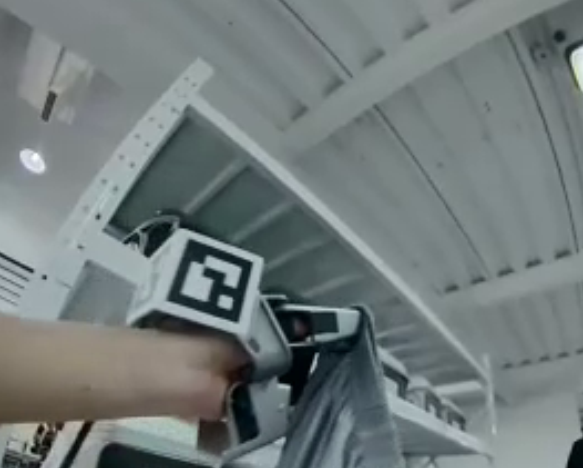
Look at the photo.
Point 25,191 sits 5456 mm from the camera.
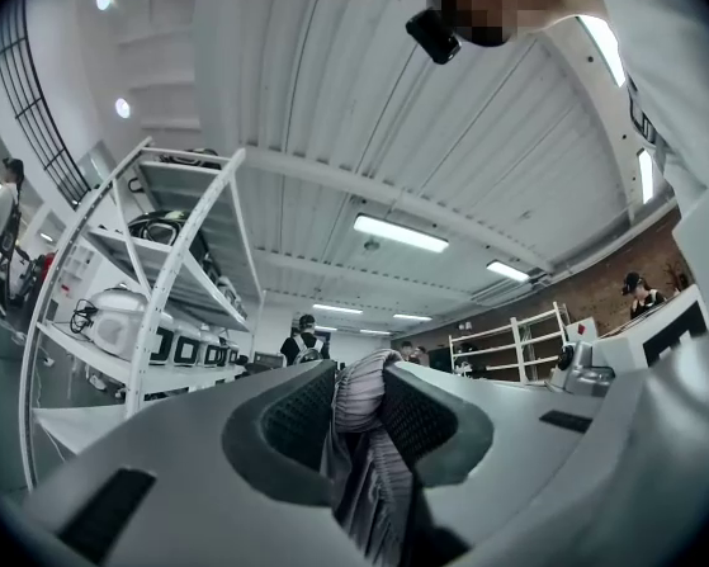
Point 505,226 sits 2276 mm from the camera.
